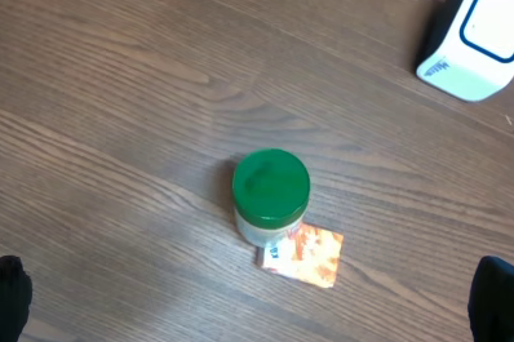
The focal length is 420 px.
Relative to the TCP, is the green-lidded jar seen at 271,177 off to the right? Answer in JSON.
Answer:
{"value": true}
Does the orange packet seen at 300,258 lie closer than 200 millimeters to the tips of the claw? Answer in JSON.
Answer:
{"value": false}
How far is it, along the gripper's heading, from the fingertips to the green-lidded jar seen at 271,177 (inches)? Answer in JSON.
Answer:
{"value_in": 9.1}
